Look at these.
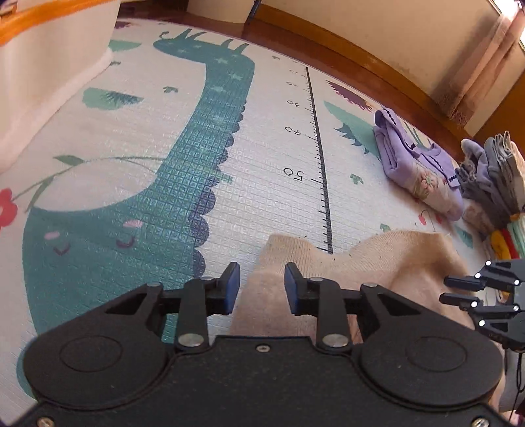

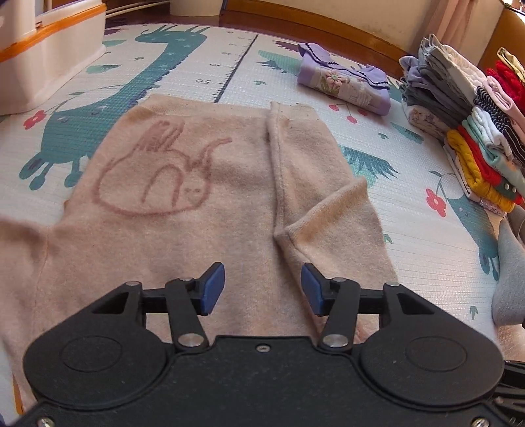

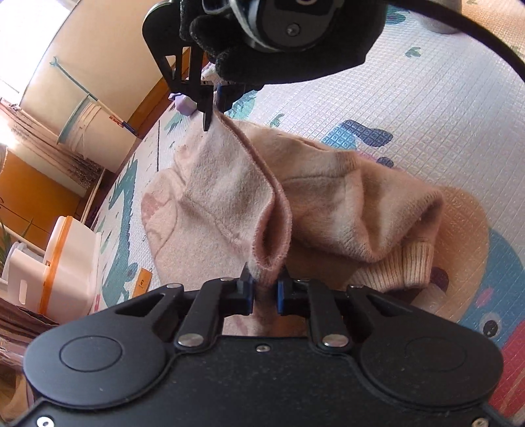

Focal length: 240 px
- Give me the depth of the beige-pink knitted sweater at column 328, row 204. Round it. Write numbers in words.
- fifteen centimetres
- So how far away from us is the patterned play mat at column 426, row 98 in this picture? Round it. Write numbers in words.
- seventeen centimetres
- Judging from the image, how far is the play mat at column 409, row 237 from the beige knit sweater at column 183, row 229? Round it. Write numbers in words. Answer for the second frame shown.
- twenty-nine centimetres
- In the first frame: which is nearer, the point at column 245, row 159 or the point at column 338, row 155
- the point at column 245, row 159
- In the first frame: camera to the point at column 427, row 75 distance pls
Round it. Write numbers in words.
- one hundred seven centimetres
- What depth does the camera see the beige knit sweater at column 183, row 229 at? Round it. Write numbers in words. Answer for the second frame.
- twenty-two centimetres
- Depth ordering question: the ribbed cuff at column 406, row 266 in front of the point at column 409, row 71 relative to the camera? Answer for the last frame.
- yes
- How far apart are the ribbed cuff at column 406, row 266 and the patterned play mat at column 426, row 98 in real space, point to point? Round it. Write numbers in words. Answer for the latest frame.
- sixteen centimetres
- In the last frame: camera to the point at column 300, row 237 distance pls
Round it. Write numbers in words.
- sixteen centimetres
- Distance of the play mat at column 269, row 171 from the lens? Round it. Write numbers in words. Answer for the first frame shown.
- thirty centimetres
